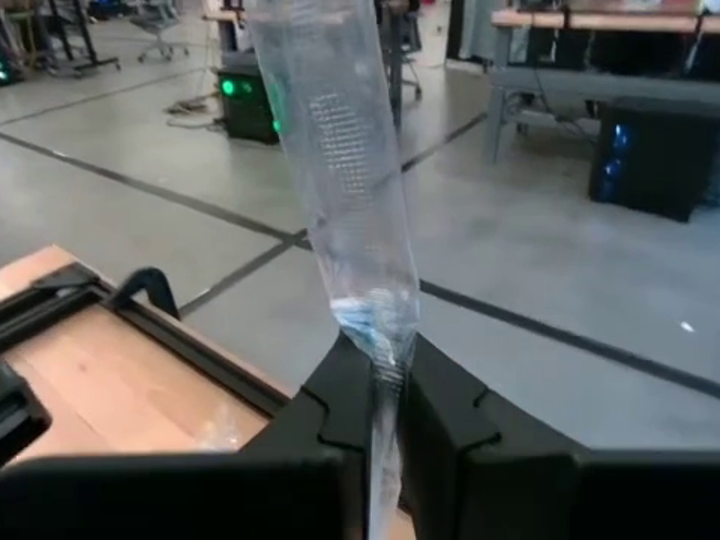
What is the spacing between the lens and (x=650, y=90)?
7.736ft

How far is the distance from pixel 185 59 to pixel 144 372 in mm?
5976

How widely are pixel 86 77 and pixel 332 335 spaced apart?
5.254m

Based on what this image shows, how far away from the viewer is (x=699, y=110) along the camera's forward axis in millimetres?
2191

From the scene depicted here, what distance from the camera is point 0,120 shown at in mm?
4185

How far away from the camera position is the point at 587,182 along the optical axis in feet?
9.004

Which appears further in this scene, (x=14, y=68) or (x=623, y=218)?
(x=14, y=68)

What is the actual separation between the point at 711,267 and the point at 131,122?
4088mm

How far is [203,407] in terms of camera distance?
442mm

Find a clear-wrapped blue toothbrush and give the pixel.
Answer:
[339,165]

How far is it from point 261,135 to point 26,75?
393.5cm

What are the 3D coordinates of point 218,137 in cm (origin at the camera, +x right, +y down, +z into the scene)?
(-106.7, -99.6, 359.3)

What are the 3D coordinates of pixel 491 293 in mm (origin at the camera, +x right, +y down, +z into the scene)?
(518, 92, 1958)

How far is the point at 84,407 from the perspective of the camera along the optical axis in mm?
444

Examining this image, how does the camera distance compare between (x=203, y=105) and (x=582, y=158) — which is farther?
(x=203, y=105)

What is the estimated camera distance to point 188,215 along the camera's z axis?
259.2 centimetres

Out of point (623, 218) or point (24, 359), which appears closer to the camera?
point (24, 359)

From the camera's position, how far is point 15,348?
1.683 ft
